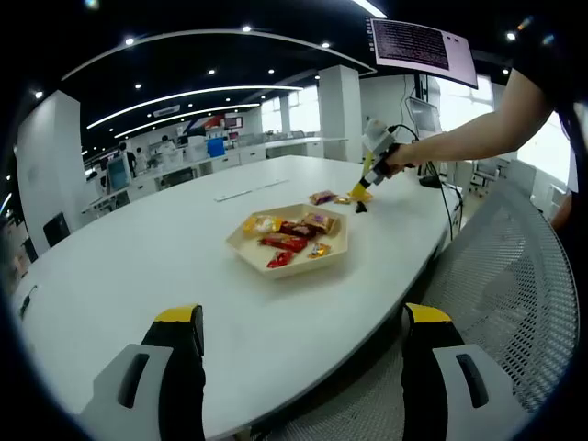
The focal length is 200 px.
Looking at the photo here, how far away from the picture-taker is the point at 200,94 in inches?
159.98

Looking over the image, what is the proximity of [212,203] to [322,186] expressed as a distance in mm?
369

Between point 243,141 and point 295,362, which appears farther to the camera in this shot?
point 243,141

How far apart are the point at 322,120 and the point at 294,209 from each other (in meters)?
4.417

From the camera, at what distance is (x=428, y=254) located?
281 millimetres

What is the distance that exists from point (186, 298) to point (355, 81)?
193.13 inches

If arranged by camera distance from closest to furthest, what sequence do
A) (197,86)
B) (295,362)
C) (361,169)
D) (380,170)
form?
(295,362)
(380,170)
(361,169)
(197,86)

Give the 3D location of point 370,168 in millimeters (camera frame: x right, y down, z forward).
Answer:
(164, -130, 428)

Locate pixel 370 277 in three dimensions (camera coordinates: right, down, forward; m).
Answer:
(0.097, 0.077, 0.253)

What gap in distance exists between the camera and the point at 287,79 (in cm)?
420.8

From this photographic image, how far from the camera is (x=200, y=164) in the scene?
2.715 metres

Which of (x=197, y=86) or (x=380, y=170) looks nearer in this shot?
(x=380, y=170)

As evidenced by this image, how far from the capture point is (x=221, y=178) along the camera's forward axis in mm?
917

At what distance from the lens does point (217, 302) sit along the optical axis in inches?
8.96

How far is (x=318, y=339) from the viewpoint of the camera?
0.584ft

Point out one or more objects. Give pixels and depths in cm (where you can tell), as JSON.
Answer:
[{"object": "tray", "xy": [294, 262]}, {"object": "table", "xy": [165, 248], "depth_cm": 35.5}]

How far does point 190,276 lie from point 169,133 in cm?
676.2

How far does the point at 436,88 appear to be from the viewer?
254.2 cm
